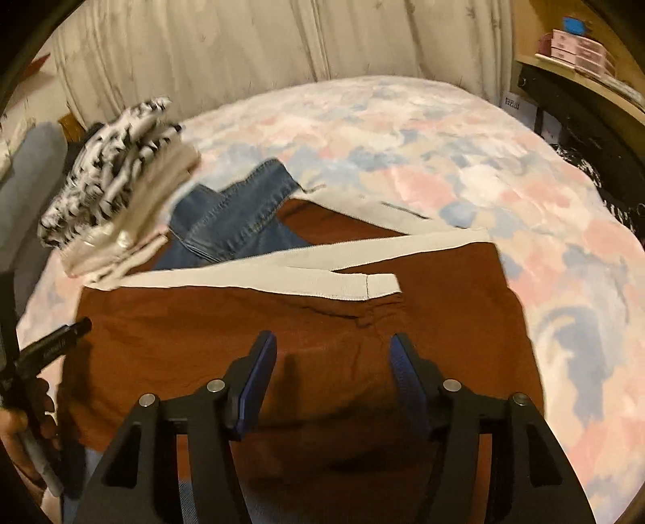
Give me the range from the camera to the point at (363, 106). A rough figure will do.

59 cm.

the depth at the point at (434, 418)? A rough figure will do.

Approximately 6 cm.

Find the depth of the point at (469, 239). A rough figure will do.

The point at (469, 239) sits about 26 cm away.

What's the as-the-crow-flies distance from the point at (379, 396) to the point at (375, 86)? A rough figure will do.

Best guess: 99 cm.

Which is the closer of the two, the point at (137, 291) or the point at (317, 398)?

The point at (317, 398), it seems.

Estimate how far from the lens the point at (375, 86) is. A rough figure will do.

Maybe 73 cm.

